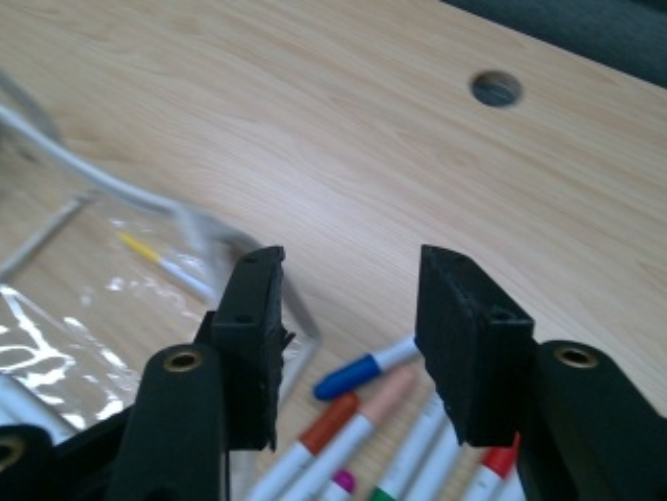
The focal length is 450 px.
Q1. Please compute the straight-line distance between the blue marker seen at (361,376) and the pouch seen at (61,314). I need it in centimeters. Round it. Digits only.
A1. 23

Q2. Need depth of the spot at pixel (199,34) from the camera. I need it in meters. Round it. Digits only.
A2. 0.48

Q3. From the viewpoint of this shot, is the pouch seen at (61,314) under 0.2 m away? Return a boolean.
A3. false

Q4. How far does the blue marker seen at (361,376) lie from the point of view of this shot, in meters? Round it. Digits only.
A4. 0.30

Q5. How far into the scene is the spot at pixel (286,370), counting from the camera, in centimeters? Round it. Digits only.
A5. 31

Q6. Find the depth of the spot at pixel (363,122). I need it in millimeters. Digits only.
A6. 420

